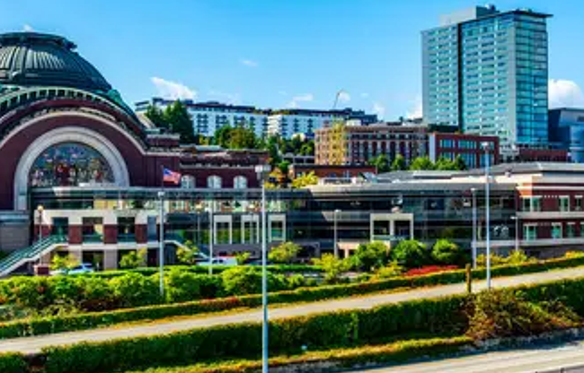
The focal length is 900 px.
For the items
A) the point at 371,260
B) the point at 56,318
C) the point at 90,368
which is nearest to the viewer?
the point at 90,368

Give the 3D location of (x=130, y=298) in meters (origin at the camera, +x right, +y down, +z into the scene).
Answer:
(-8.55, 5.95, 47.65)

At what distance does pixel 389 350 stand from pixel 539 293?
11657 mm

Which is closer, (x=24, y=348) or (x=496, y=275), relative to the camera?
(x=24, y=348)

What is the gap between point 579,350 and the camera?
144 ft

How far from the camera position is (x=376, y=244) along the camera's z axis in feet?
233

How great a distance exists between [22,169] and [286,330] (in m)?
46.5

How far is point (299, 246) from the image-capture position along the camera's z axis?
260ft

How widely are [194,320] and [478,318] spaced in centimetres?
1414

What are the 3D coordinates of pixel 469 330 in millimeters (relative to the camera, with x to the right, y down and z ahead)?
(8889, 7232, 44842)

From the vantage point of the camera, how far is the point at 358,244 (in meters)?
79.1

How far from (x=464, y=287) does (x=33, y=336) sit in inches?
966

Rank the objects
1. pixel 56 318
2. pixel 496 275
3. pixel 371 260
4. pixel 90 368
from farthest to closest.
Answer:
pixel 371 260 > pixel 496 275 > pixel 56 318 > pixel 90 368

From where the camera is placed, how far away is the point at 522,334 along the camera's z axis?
4553cm

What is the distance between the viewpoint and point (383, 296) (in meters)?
50.0

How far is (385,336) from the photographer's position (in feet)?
144

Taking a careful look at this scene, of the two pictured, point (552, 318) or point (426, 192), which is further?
point (426, 192)

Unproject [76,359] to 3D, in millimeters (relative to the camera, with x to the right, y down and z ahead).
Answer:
(-8654, 6967, 36160)

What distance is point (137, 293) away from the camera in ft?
157

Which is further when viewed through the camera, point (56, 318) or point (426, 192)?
point (426, 192)

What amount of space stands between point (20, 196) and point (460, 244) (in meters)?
38.8

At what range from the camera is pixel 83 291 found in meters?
46.3

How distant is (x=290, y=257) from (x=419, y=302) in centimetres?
3161
